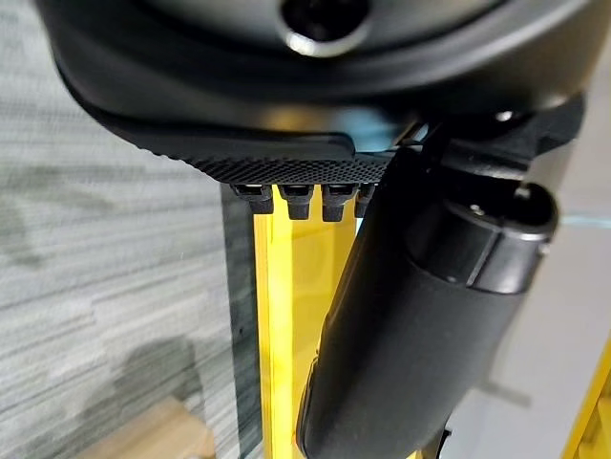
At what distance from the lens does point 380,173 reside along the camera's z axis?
8.8 centimetres

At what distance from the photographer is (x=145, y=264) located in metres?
0.64

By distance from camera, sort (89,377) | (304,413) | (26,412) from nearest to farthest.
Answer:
1. (304,413)
2. (26,412)
3. (89,377)

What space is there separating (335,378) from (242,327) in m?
0.90

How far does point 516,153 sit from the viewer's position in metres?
0.05

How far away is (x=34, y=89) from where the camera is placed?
1.463ft

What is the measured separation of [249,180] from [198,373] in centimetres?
87.3

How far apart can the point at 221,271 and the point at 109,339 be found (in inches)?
11.21

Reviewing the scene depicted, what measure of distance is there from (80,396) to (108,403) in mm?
67

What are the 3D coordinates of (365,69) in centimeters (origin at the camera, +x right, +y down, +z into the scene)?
(0.7, -2.7, 4.5)

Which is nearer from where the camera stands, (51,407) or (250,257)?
(51,407)

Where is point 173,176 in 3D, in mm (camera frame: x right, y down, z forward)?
(-327, -146, 643)

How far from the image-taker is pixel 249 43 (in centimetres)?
4.4

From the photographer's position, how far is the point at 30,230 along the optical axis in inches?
18.87

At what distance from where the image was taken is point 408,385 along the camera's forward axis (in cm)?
6.3

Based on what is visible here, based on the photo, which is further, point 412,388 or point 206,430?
point 206,430

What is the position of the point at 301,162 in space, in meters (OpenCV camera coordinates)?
(-0.005, -0.022, 0.080)

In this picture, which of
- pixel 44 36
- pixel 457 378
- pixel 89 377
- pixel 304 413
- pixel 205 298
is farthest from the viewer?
pixel 205 298

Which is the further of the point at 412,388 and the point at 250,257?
the point at 250,257

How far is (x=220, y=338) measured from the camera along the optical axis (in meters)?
0.84

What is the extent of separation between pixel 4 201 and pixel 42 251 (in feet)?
0.32

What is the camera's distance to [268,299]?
73.1cm
